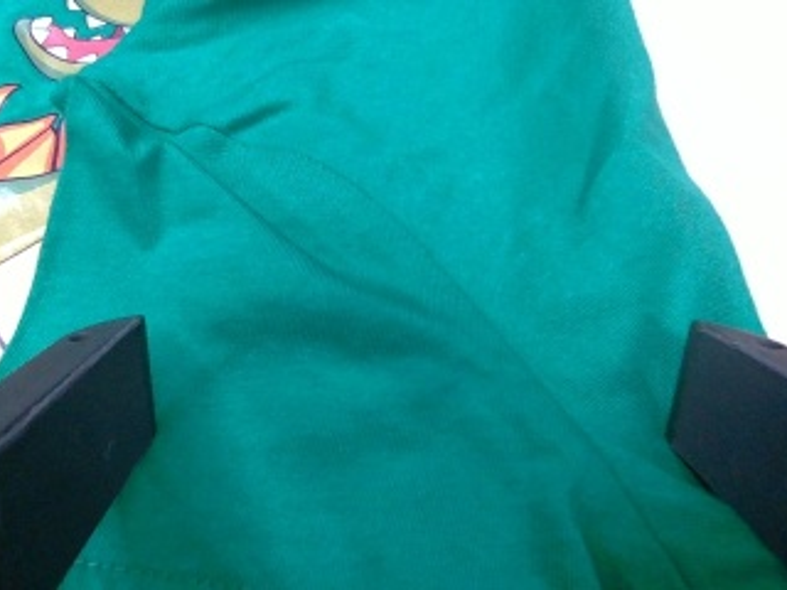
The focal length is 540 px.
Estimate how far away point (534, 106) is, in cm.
10.5
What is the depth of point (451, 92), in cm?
11.2
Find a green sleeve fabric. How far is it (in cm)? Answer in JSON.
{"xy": [379, 200], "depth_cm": 10.1}
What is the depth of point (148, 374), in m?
0.080
